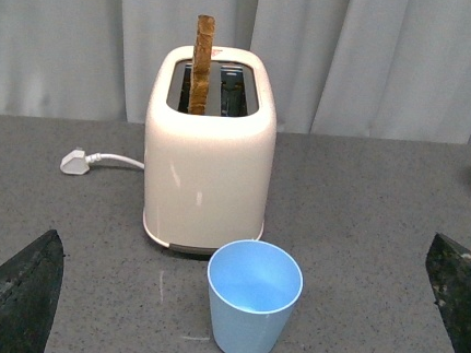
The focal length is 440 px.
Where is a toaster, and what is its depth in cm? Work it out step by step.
Pixel: (210, 162)
Opposite edges: (146, 148), (273, 152)
Apparent size = sqrt((273 - 146)^2 + (152 - 148)^2) = 127 px
Physical size ≈ 12.4 cm
Distance from the camera = focal length * physical size / apparent size = 440 * 12.4 / 127 = 43.0 cm
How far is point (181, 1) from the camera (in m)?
0.617
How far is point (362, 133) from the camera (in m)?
0.725
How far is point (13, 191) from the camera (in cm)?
56.3
